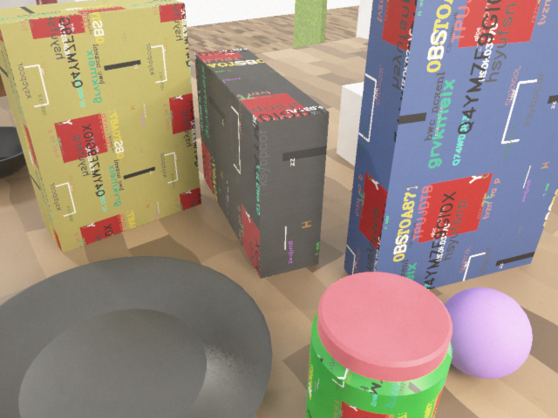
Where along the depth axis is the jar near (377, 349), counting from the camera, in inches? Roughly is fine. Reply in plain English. Its depth is about 10 inches.
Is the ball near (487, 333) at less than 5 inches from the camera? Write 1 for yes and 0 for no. 0
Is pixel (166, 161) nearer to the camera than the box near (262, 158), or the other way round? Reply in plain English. The box near (262, 158) is closer.
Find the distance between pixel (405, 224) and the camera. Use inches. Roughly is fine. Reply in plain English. I'd say 16 inches.
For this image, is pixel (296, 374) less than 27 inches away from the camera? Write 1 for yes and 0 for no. 1
